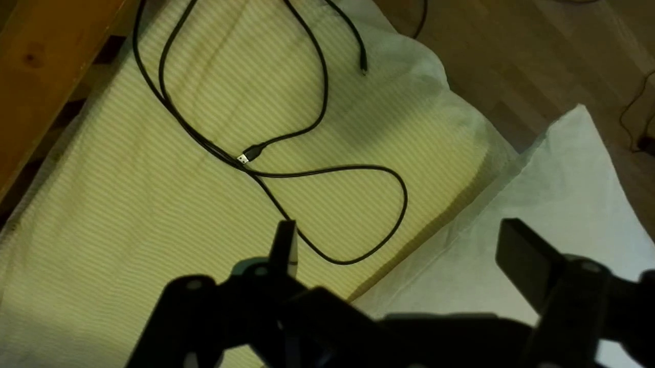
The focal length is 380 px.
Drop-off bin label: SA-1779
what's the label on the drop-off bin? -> SA-1779
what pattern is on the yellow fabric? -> thin stripes
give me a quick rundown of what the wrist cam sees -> A long black cable lies loosely looped on a padded, pale yellow surface, with white fabric to the right. There's a wooden rail at the upper left and wood flooring at the upper right. The dark gripper fingers show along the bottom edge.
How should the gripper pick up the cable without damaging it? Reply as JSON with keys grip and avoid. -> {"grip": "hold the plug housing gently and lift slowly", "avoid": "yanking the cord or bending it sharply"}
Which one is closer up, the wooden floor at <558, 66> or pixel <203, 89>? -> Pixel <203, 89>.
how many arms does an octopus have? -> An octopus has eight arms.
Is the distance from the camera to pixel <463, 296> greater than the distance to pixel <432, 29>? -> No.
